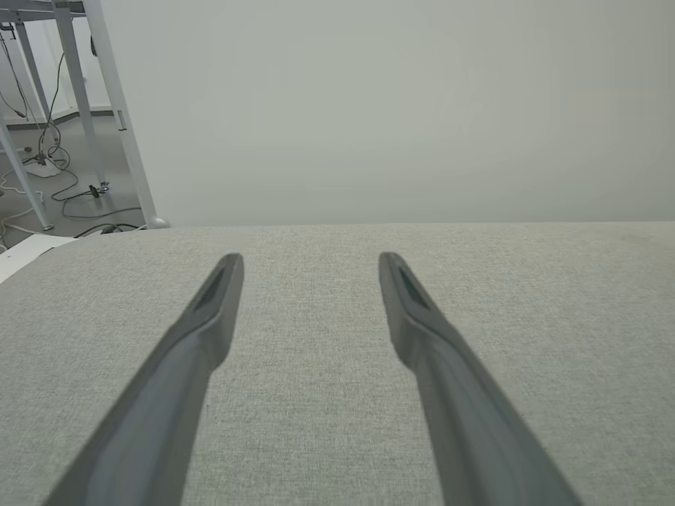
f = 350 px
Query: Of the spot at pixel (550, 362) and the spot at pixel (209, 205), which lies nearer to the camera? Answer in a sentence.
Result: For the spot at pixel (550, 362) versus the spot at pixel (209, 205), closer to the camera is the spot at pixel (550, 362).
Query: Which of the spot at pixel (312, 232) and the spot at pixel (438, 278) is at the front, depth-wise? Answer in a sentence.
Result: From the camera's viewpoint, the closer of the spot at pixel (312, 232) and the spot at pixel (438, 278) is the spot at pixel (438, 278).
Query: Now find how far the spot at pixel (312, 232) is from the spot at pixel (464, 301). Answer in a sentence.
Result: Measured point to point, the spot at pixel (464, 301) and the spot at pixel (312, 232) are 18.2 cm apart.
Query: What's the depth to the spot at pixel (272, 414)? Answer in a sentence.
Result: The camera's distance to the spot at pixel (272, 414) comes out to 20.7 cm.
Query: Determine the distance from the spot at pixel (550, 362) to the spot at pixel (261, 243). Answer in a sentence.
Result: As the crow flies, the spot at pixel (550, 362) to the spot at pixel (261, 243) is 27.3 cm.
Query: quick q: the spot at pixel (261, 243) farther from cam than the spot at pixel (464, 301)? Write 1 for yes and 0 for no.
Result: 1
